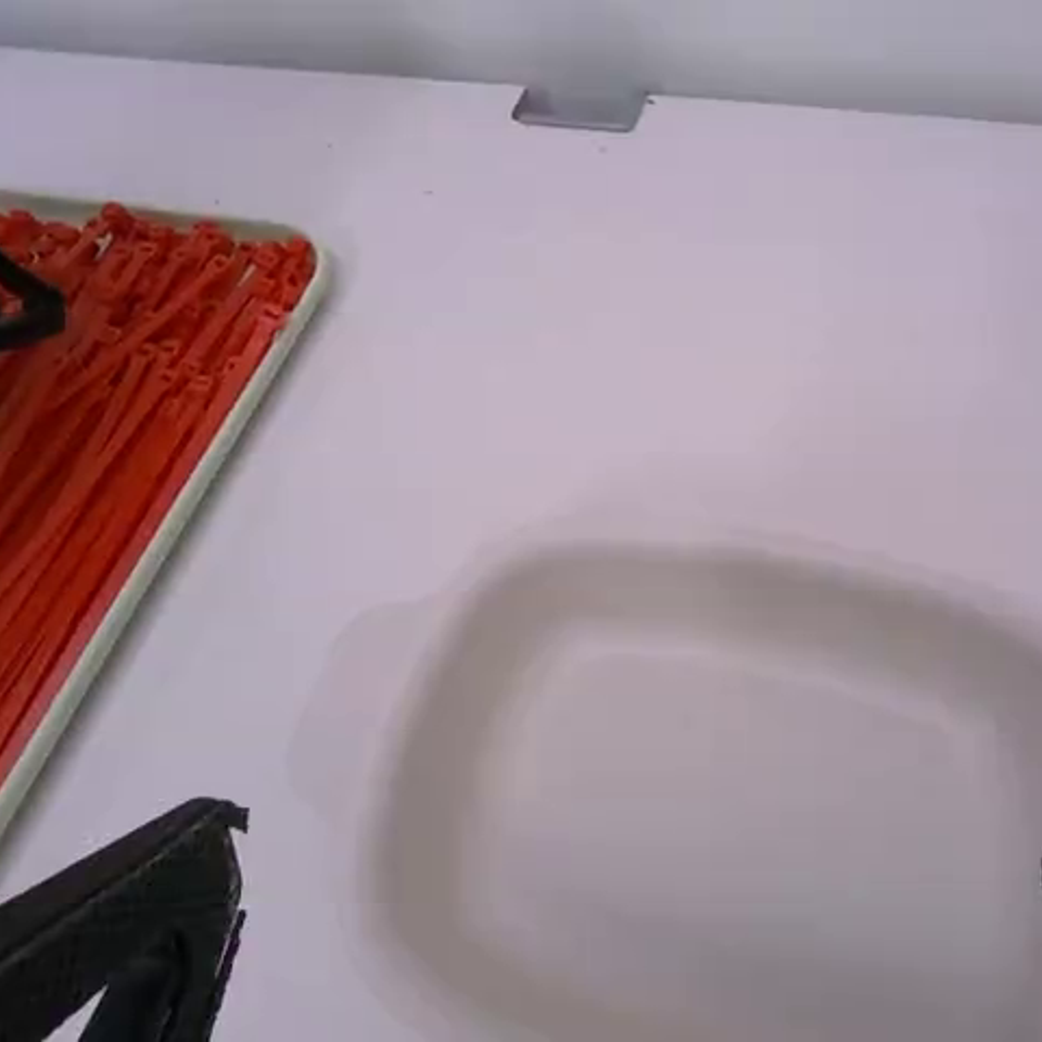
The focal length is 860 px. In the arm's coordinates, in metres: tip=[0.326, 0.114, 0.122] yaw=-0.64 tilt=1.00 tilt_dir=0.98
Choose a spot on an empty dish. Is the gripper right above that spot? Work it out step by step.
Empty dish: at (728, 784)
Where the gripper would land: (701, 963)
Gap right in the image ≈ 0.010 m
Gap up in the image ≈ 0.047 m
Image right, in the arm's axes = (cos(yaw), sin(yaw)) = (cos(-0.64), sin(-0.64)) = (0.802, -0.597)
Image up, in the arm's axes = (-sin(yaw), cos(yaw)) = (0.597, 0.802)
Move = gap right · image right + gap up · image up = 0.010 · (0.802, -0.597) + 0.047 · (0.597, 0.802) = (0.036, 0.032) m
New position = tip + move = (0.326, 0.114) + (0.036, 0.032) = (0.362, 0.146) m
Length of the move = √(0.036² + 0.032²) = 0.048 m
Lined up (within 0.02 m)? 0.048 ≥ 0.02, so no
